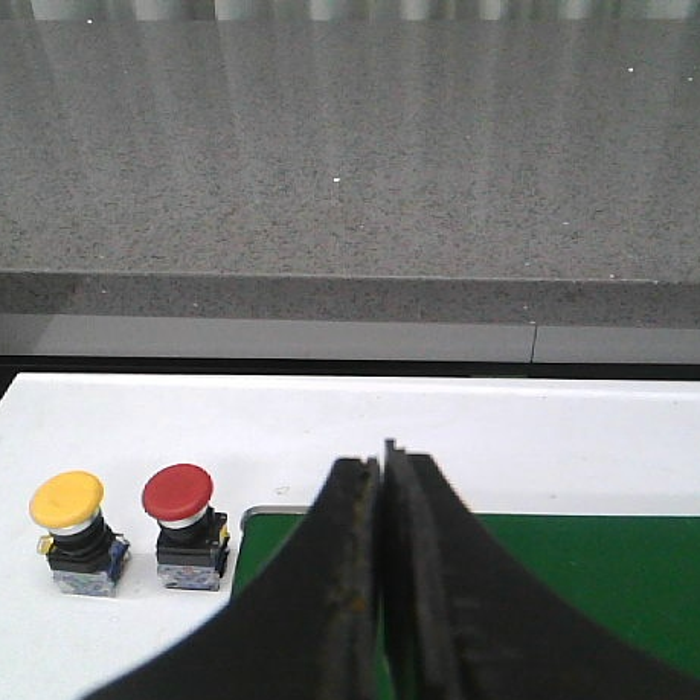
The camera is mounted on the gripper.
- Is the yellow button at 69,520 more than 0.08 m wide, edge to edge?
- No.
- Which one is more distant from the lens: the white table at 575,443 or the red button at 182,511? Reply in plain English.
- The white table is the farther one.
